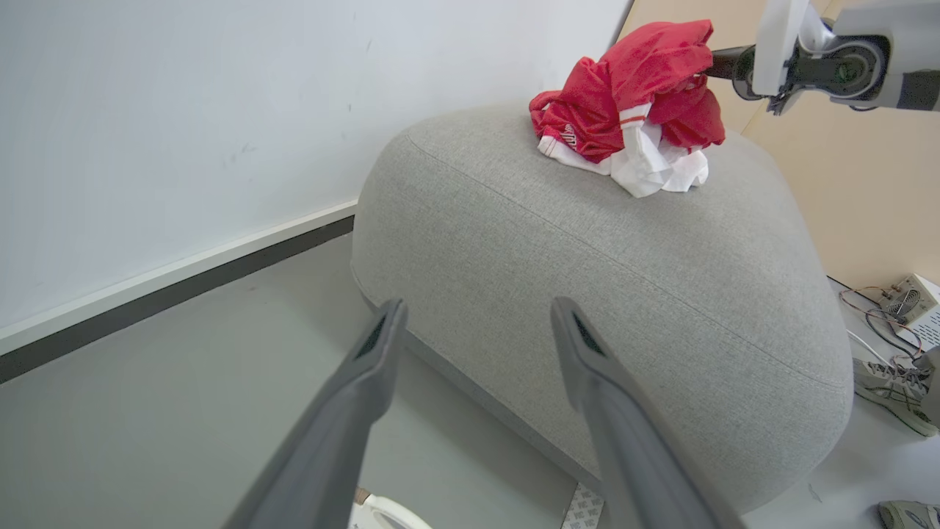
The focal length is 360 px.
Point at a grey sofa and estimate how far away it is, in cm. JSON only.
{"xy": [587, 242], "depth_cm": 33.5}
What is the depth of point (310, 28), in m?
0.471
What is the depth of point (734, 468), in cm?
30.6
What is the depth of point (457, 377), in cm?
47.6
